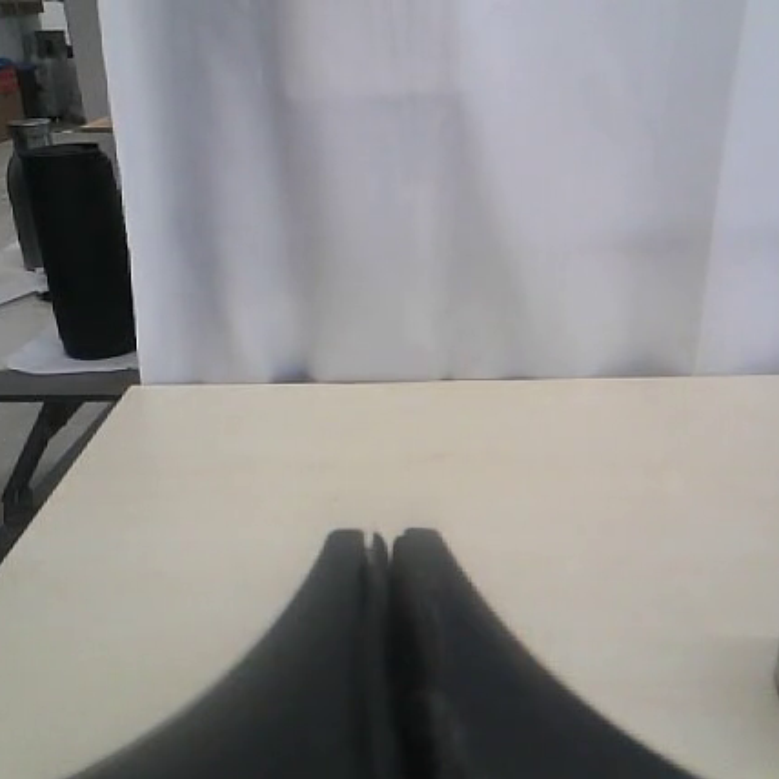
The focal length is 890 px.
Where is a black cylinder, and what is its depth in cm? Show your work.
Pixel: (77, 208)
Opposite edges: (63, 146), (108, 354)
Apparent size = √((108 − 63)² + (354 − 146)²) = 213 px
Actual size ≈ 18.0 cm
Distance = focal length × actual size / apparent size = 890 × 18.0 / 213 = 75.2 cm
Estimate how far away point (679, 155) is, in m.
0.622
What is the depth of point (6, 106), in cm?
479.6
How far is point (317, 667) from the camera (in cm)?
8.0
